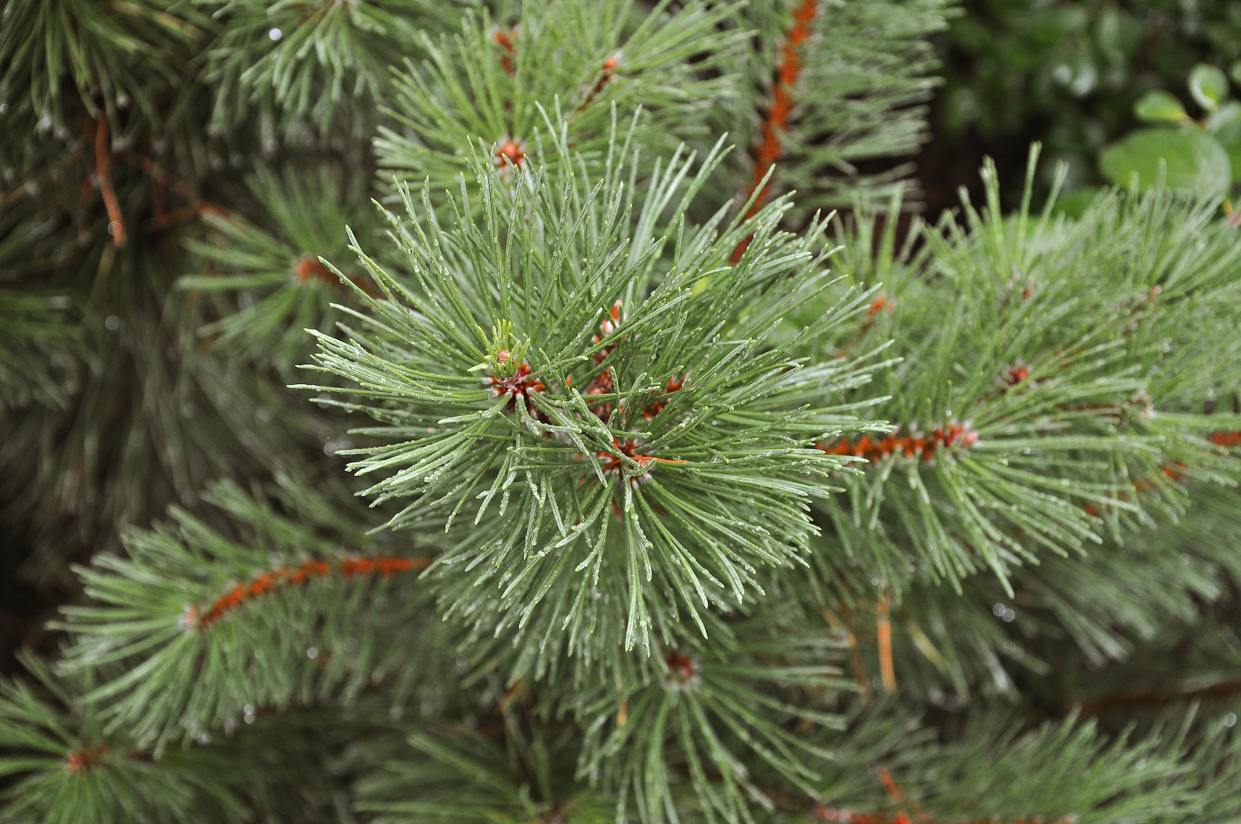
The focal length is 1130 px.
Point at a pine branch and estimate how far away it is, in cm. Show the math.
Location: (593, 397)
Edges: (360, 253), (811, 526)
Size in pixels = √((811 - 360)² + (526 - 253)²) = 527 px
Actual size ≈ 16.1 cm
Depth = focal length × actual size / size in pixels = 1130 × 16.1 / 527 = 34.5 cm
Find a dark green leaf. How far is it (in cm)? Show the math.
Location: (1173, 151)
Edges: (1102, 156), (1231, 164)
Size in pixels = √((1231 - 1102)² + (164 - 156)²) = 129 px
Actual size ≈ 6.0 cm
Depth = focal length × actual size / size in pixels = 1130 × 6.0 / 129 = 52.6 cm
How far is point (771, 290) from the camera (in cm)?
37.1
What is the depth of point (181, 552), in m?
0.478
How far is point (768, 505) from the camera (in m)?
0.342
